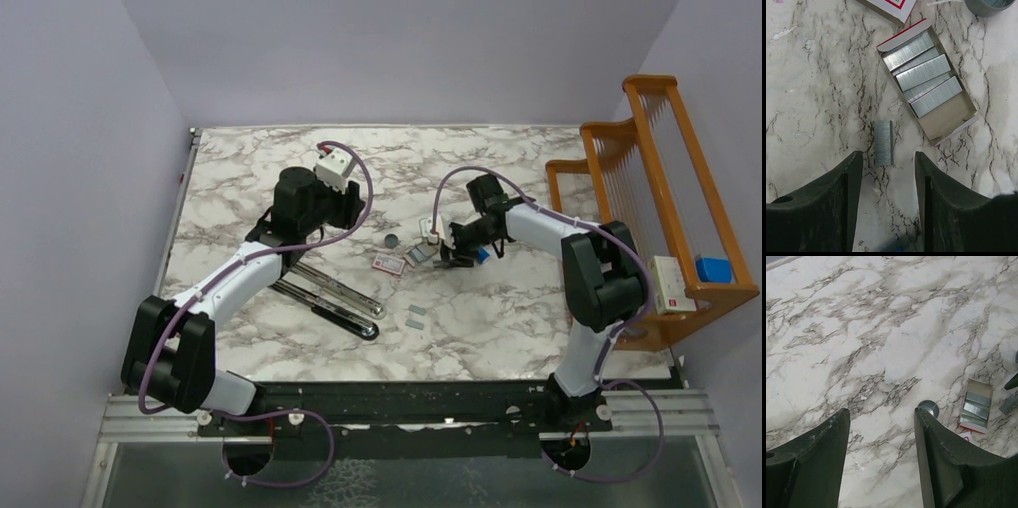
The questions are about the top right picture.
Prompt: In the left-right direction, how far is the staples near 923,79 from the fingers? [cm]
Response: 2.2 centimeters to the right.

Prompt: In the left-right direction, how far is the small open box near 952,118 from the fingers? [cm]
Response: 4.5 centimeters to the right.

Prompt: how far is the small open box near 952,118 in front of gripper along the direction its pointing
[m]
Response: 0.029 meters.

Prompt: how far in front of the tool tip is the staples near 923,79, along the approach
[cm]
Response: 4.1 centimeters.

